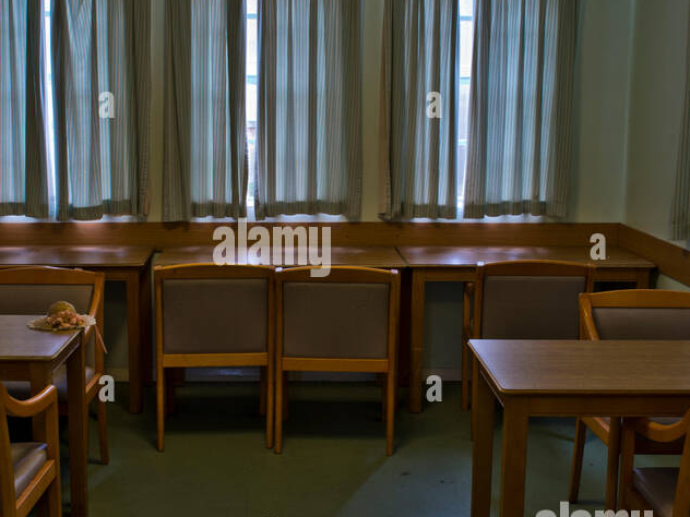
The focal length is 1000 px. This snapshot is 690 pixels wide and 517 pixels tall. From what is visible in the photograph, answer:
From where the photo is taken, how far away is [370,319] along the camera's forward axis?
446cm

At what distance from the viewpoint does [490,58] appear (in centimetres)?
562

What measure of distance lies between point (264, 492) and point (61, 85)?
2581mm

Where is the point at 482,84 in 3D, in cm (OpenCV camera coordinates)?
(74, -95, 559)

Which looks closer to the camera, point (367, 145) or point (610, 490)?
point (610, 490)

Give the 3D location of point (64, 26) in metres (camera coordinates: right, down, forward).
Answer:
(-1.49, -1.23, 5.31)

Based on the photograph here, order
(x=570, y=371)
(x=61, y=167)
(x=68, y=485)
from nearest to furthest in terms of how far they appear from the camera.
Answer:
1. (x=570, y=371)
2. (x=68, y=485)
3. (x=61, y=167)

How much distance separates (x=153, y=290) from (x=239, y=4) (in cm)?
166

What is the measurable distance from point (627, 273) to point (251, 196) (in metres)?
2.04

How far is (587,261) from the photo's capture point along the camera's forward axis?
5321 mm

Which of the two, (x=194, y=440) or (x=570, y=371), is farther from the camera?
(x=194, y=440)

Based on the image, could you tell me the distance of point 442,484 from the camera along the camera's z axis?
4190 mm

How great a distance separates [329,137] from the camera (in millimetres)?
5598

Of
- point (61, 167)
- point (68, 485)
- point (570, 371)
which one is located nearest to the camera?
point (570, 371)

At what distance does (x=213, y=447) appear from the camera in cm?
454

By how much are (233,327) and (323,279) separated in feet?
1.55

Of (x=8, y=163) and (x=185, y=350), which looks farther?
(x=8, y=163)

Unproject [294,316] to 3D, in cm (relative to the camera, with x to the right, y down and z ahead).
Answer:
(-23, 26, 446)

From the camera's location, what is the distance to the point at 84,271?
4562 millimetres

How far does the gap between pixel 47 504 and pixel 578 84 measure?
3.87 m

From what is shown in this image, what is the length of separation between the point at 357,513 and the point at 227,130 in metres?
2.46

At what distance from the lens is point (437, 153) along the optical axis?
5642mm

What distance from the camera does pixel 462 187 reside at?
5.76 m
